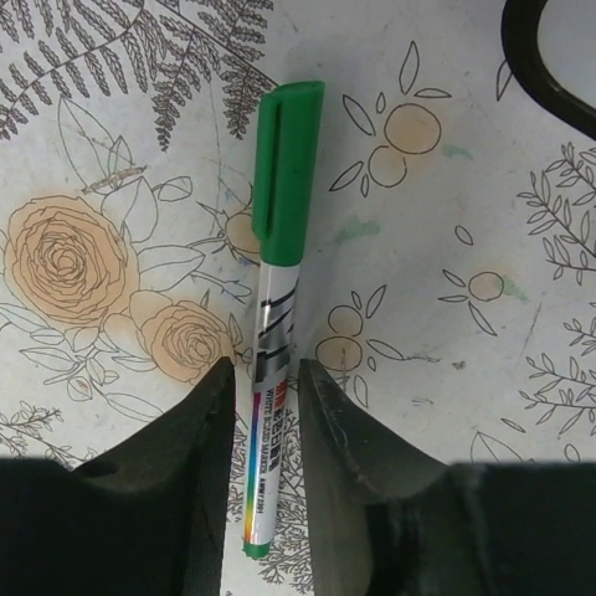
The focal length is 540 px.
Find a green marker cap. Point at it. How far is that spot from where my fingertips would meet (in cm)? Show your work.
Where the fingertips would meet: at (269, 370), depth: about 14.9 cm
Green marker cap: at (291, 106), depth: about 11.4 cm
Ahead = object depth - fingertip depth = 11.4 - 14.9 = -3.5 cm
Right of the fingertips: about 0.5 cm
Down from the fingertips: about -6.1 cm
Distance = sqrt(ahead^2 + right^2 + down^2) = sqrt((-3.5)^2 + 0.5^2 + (-6.1)^2) = 7.1 cm
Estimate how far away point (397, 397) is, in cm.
15.1
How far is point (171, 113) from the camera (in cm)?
13.0
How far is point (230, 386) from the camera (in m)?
0.123
